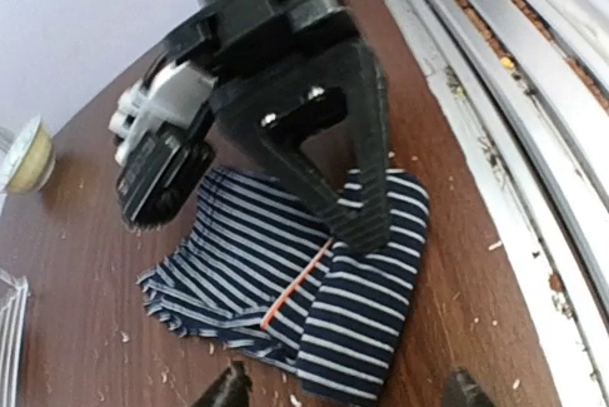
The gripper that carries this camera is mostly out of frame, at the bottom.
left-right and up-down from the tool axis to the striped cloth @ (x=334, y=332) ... 5 millimeters to the left / 32 millimeters down
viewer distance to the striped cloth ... 151 millimeters
